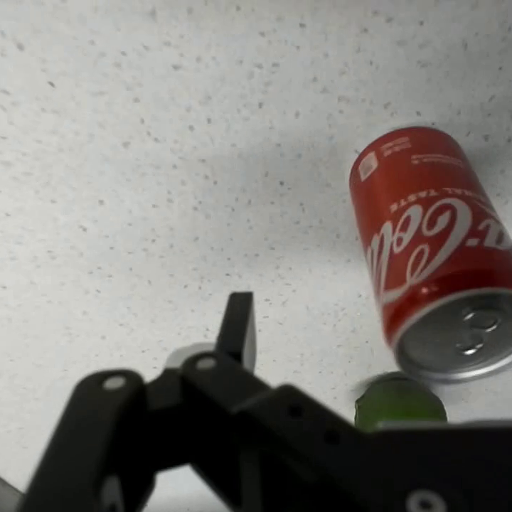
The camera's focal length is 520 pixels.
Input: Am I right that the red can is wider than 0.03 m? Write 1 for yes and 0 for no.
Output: 1
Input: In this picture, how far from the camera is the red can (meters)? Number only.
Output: 0.184
